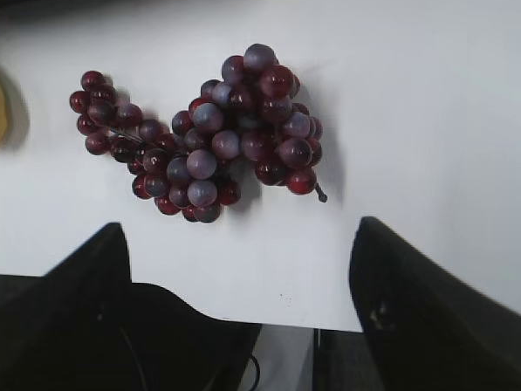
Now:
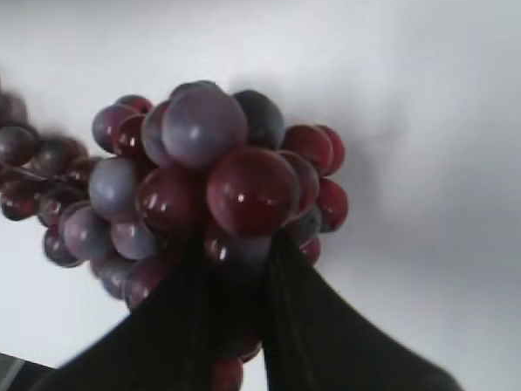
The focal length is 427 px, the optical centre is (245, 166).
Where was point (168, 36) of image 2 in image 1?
[189, 28]
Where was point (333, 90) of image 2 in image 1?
[289, 45]
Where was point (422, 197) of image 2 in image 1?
[351, 101]
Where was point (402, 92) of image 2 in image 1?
[328, 40]
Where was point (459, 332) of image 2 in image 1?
[389, 189]
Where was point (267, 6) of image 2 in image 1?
[246, 2]
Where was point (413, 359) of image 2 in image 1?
on the gripper
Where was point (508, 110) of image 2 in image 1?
[388, 40]
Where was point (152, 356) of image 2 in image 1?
on the gripper
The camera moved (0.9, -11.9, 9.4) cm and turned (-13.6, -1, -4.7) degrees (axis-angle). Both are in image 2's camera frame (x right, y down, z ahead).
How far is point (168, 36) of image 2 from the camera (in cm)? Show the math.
Match in image 1: (189, 28)
Lens distortion: small
With the camera's turn undone = (189, 28) rotated by (13.6, 1, 4.7) degrees = (208, -100)
Parallax in y = -100 - 36 = -136 px
Pixels from centre = -100 - 166 = -266 px
Depth = (focal length * move down - pixels from centre * move ahead) / parallax = (427 * (-11.9) - (-266) * 9.4) / (-136) = (-5081.3 - (-2500.4)) / (-136) = -2580.9 / (-136) = 19.0 cm
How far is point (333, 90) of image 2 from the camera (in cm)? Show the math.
Match in image 1: (289, 45)
Lens distortion: small
With the camera's turn undone = (289, 45) rotated by (13.6, 1, 4.7) degrees = (317, -70)
Parallax in y = -70 - 90 = -160 px
Pixels from centre = -70 - 166 = -236 px
Depth = (focal length * move down - pixels from centre * move ahead) / parallax = (427 * (-11.9) - (-236) * 9.4) / (-160) = (-5081.3 - (-2218.4)) / (-160) = -2862.9 / (-160) = 17.9 cm
